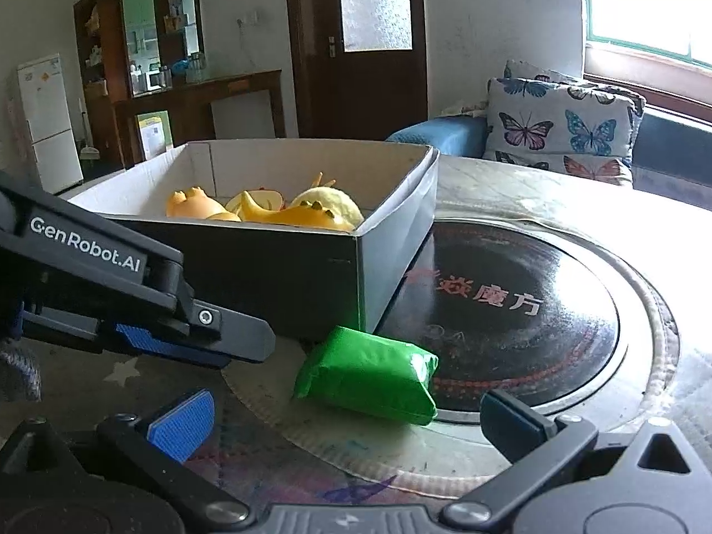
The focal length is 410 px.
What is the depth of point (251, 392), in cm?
20.2
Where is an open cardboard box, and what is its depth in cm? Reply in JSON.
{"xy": [292, 269], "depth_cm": 20.9}
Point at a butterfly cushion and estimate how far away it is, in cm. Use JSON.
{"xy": [558, 130], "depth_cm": 131.2}
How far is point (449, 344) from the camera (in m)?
0.231
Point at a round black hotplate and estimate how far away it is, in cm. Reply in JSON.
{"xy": [514, 308], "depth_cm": 25.6}
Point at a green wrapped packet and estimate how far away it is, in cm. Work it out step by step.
Pixel: (369, 374)
Opposite edges: (362, 413), (380, 336)
Apparent span = √((380 − 362)² + (413 − 336)²) = 79 px
Actual span ≈ 3.7 cm
Depth = focal length × actual span / apparent span = 410 × 3.7 / 79 = 19.2 cm
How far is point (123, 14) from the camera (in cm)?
303.9
